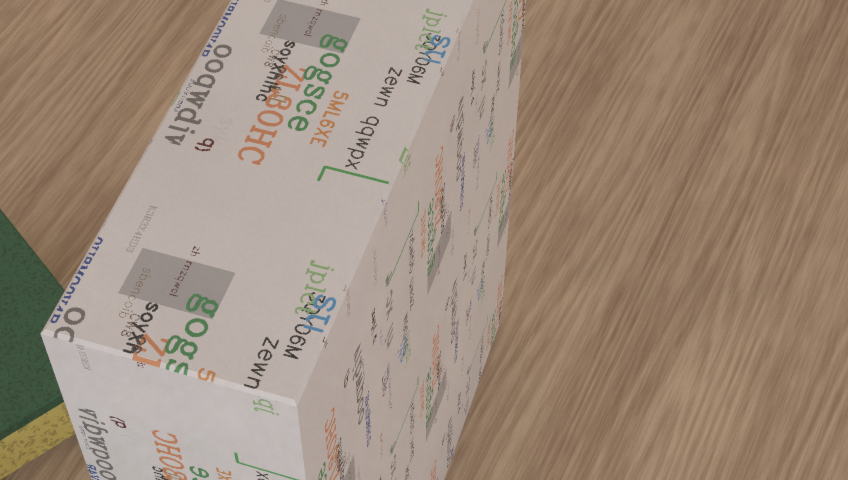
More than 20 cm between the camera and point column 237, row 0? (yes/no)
Yes.
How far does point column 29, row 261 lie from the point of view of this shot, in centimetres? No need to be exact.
51 cm.
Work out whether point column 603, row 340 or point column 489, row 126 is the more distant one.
Point column 603, row 340.
